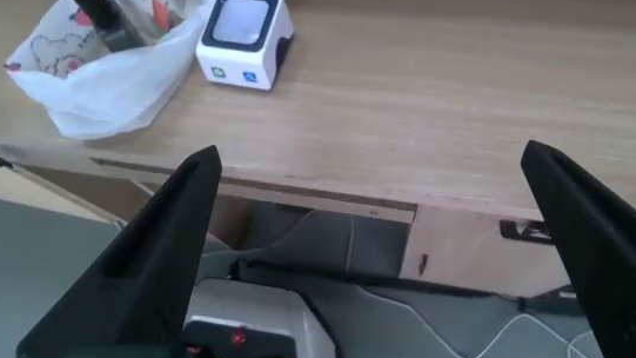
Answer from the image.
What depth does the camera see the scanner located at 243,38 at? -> Somewhere near 49.0cm.
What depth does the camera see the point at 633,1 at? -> Somewhere near 51.0cm.
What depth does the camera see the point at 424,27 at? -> Somewhere near 53.7cm.
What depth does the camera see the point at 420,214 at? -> Somewhere near 54.3cm.
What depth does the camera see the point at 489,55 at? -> Somewhere near 50.2cm.
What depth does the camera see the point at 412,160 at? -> Somewhere near 45.2cm.
